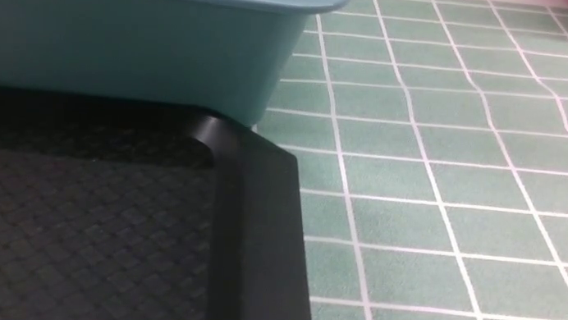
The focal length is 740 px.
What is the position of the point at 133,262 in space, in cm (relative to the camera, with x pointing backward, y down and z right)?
(-31.5, 4.4, -6.5)

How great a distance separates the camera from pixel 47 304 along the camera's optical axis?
0.289 metres

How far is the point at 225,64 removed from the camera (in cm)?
37.4

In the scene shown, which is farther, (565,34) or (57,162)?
(565,34)

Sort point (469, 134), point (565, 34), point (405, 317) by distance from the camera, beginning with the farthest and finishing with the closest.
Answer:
point (565, 34) → point (469, 134) → point (405, 317)

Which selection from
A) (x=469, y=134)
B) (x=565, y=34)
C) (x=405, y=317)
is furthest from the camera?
(x=565, y=34)

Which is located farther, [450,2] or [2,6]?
[450,2]

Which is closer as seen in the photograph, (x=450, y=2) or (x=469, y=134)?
(x=469, y=134)

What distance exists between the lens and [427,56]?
51.7 cm

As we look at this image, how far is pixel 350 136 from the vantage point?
42.4 cm

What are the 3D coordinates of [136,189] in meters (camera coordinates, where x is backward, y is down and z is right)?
(-0.359, 0.015, -0.072)

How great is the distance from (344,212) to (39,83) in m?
0.174

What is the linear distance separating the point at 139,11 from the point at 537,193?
22.0 centimetres

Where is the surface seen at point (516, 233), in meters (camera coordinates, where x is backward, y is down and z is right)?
(-0.364, 0.035, 0.110)

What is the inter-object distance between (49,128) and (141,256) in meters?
0.111

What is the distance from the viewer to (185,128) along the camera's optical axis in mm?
395

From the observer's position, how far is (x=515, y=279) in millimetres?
337

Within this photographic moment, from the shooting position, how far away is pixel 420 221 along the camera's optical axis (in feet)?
1.199

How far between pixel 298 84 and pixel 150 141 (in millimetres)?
117

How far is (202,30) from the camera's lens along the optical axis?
35.7 cm

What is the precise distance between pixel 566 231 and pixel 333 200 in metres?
0.112

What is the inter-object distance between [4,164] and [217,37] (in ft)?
0.404

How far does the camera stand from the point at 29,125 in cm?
38.8
